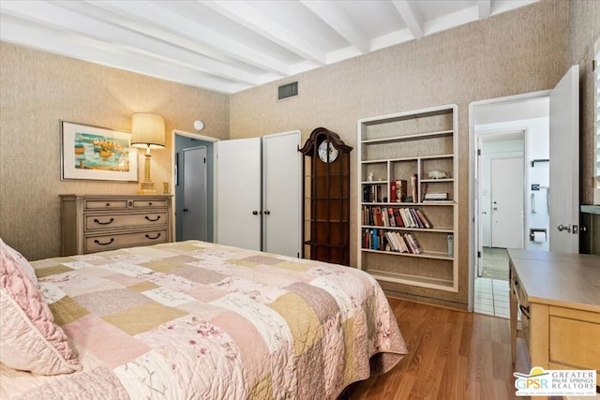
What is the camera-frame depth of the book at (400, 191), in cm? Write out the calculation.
Edge pixels: (400, 179), (400, 202)
Actual size parallel to the image plane ≈ 24.5 cm
Size in pixels = 202 − 179 = 23 px
Focal length ≈ 300 px
Distance from the camera = focal length × actual size / size in pixels = 300 × 24.5 / 23 = 319.6 cm
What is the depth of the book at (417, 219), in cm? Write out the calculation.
Edge pixels: (414, 208), (421, 228)
Actual size parallel to the image plane ≈ 21.5 cm
Size in pixels = √((421 − 414)² + (228 − 208)²) = 21 px
Distance from the camera = focal length × actual size / size in pixels = 300 × 21.5 / 21 = 307.1 cm
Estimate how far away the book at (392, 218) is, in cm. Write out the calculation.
Edge pixels: (390, 207), (392, 226)
Actual size parallel to the image plane ≈ 20.3 cm
Size in pixels = √((392 − 390)² + (226 − 207)²) = 19 px
Distance from the camera = focal length × actual size / size in pixels = 300 × 20.3 / 19 = 320.5 cm
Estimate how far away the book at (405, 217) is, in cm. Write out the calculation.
Edge pixels: (403, 208), (407, 227)
Actual size parallel to the image plane ≈ 20.8 cm
Size in pixels = √((407 − 403)² + (227 − 208)²) = 19 px
Distance from the camera = focal length × actual size / size in pixels = 300 × 20.8 / 19 = 328.4 cm
